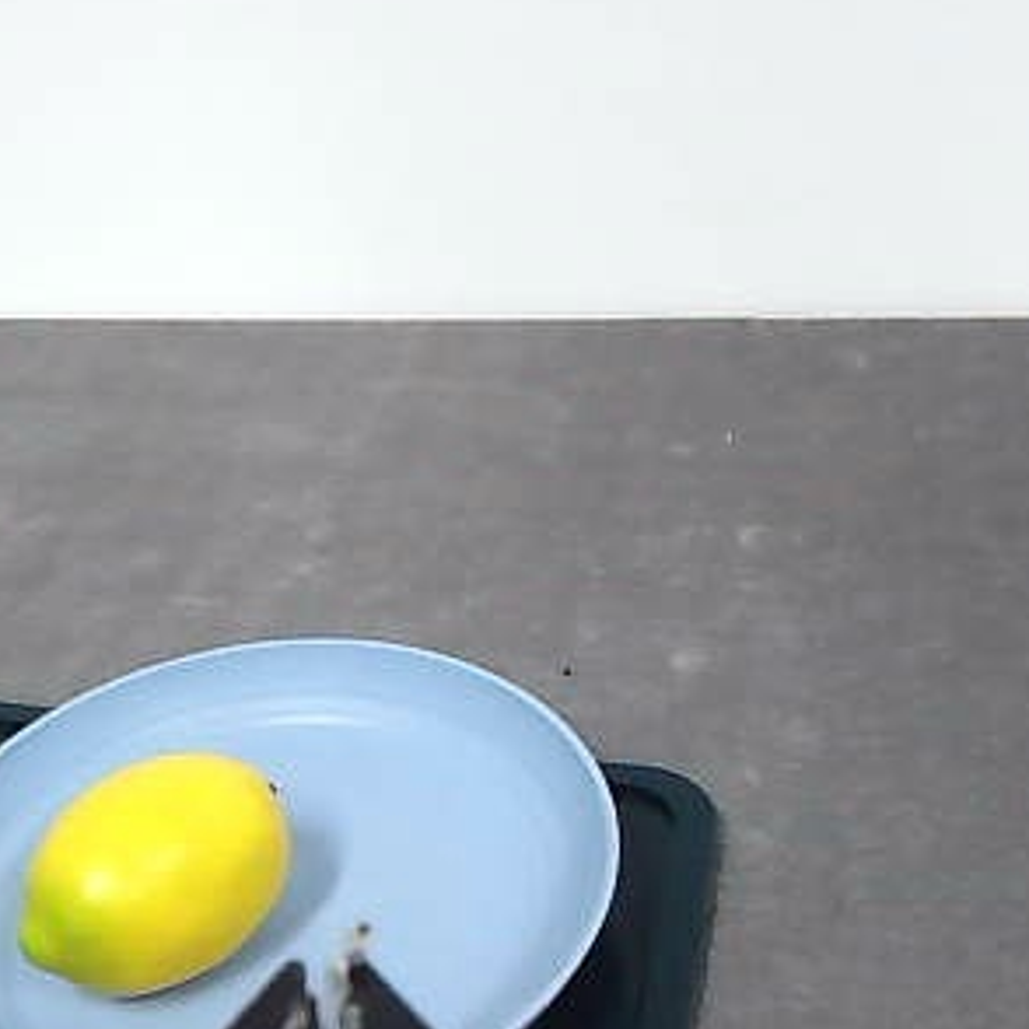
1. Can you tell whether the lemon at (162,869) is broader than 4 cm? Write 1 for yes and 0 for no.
1
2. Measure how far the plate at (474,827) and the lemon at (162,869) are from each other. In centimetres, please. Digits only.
10.4
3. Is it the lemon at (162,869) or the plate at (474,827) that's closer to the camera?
lemon
